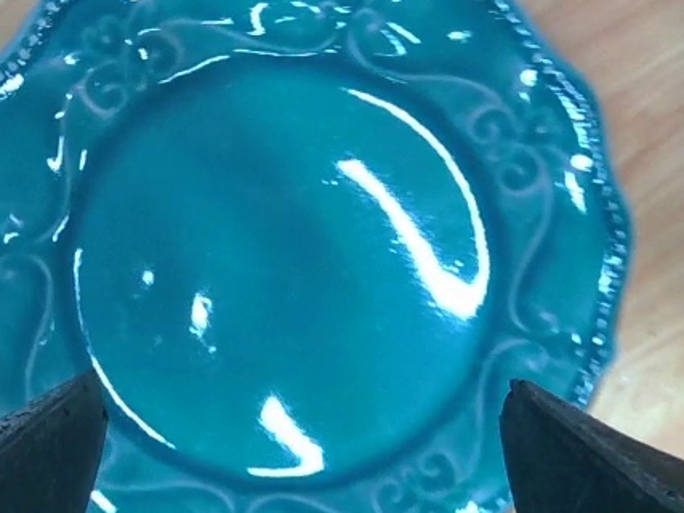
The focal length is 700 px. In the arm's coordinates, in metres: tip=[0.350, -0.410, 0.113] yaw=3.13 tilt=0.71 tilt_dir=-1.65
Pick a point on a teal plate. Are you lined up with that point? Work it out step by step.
Teal plate: pixel (279, 215)
Going straight down, the gripper lands at: (288, 322)
Error right in the picture ≈ -0.003 m
Error up in the picture ≈ 0.034 m
Picture right, in the arm's axes = (cos(yaw), sin(yaw)) = (cos(3.13), sin(3.13)) = (-1.000, 0.012)
Picture up, in the arm's axes = (-sin(yaw), cos(yaw)) = (-0.012, -1.000)
Move = error right × picture right + error up × picture up = -0.003 × (-1.000, 0.012) + 0.034 × (-0.012, -1.000) = (0.003, -0.034) m
Target = tip + move = (0.350, -0.410) + (0.003, -0.034) = (0.353, -0.444) m
Length of the move = √(0.003² + (-0.034)²) = 0.034 m
Lined up (within 0.02 m)? 0.034 ≥ 0.02, so no
